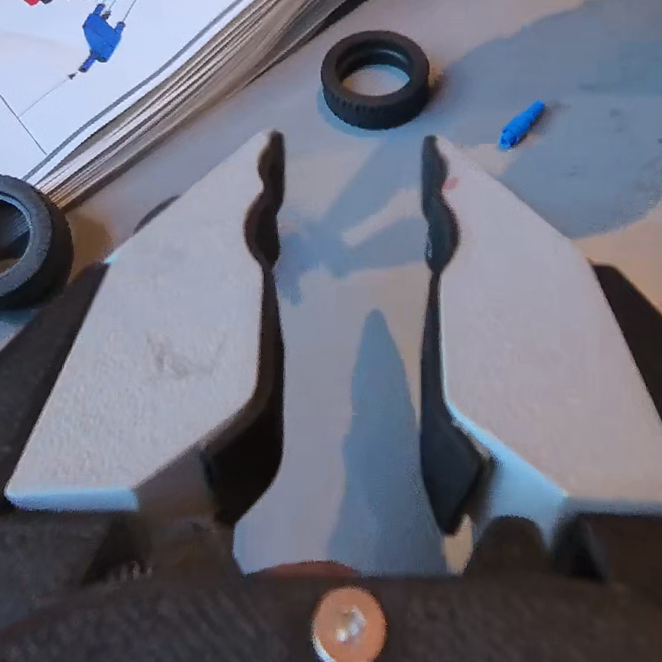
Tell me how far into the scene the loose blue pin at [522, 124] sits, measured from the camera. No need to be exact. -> 218 mm.
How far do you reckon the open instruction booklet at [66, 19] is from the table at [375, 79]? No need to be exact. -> 128 mm.
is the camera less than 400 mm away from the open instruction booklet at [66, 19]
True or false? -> True.
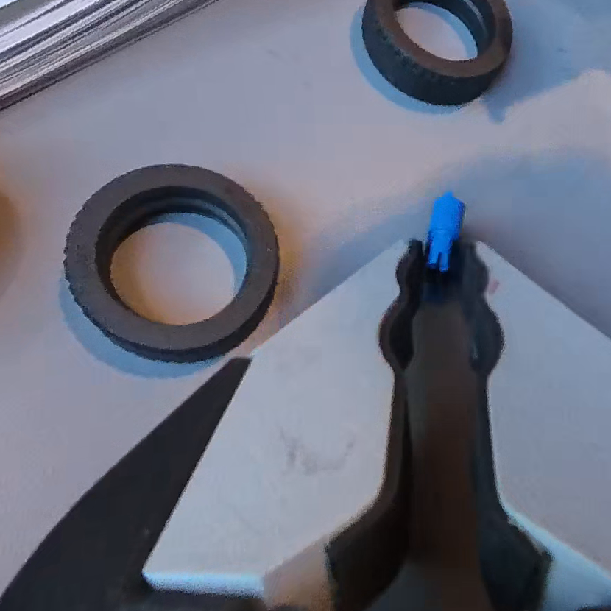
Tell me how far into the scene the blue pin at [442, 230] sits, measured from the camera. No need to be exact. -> 145 mm.
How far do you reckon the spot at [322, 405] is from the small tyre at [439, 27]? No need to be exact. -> 139 mm.
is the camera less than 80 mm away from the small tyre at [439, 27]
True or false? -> False.
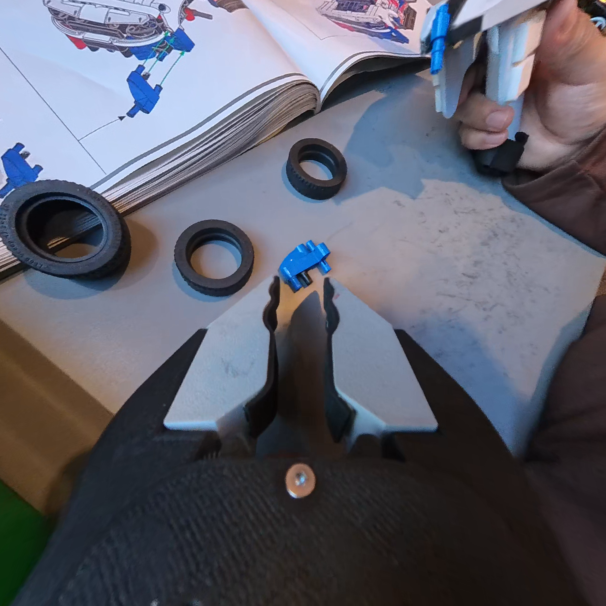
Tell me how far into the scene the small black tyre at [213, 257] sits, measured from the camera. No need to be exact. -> 154 mm.
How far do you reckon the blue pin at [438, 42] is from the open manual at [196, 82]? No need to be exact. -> 129 mm.
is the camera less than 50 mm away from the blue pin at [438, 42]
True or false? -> False.
